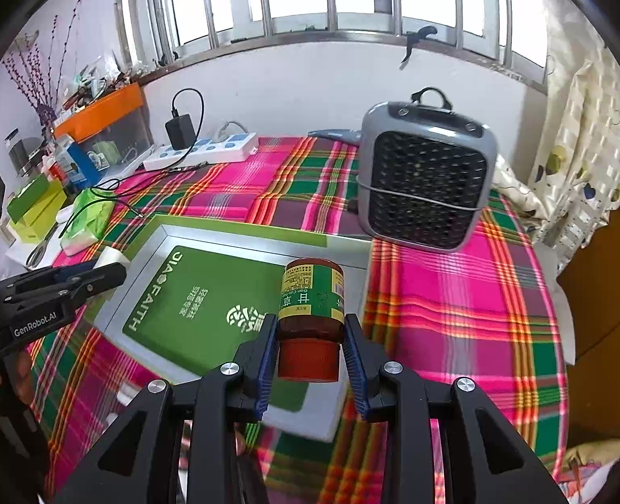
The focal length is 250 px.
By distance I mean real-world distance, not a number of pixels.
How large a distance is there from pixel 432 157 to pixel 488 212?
191 millimetres

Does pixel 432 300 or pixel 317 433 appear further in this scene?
pixel 432 300

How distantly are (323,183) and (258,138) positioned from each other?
0.234 meters

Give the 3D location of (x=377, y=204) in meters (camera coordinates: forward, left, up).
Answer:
(0.202, -0.057, 0.041)

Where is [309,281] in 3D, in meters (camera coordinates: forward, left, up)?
(0.108, 0.000, -0.013)

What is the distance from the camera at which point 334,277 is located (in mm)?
113

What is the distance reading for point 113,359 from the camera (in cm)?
16.2

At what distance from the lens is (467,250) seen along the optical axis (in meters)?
0.224

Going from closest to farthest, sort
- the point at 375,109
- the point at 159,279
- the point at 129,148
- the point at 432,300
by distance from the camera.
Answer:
the point at 375,109 < the point at 432,300 < the point at 159,279 < the point at 129,148

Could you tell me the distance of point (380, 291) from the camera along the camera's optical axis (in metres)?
0.200

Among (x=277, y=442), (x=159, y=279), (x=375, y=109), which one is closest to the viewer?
(x=277, y=442)

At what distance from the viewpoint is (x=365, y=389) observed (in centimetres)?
6.7

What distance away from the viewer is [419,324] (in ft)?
0.573

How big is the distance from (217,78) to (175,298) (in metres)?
0.533

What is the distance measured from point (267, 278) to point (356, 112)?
1.505 ft

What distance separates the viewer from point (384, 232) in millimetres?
218

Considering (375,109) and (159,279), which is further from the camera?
(159,279)

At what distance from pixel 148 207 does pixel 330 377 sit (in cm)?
37.6

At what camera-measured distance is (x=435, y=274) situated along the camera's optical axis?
0.208 meters

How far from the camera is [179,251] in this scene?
0.810ft

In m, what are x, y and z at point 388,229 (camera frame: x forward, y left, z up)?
(0.214, -0.070, 0.020)

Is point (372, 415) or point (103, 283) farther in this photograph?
point (103, 283)

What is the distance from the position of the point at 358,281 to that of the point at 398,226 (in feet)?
0.198
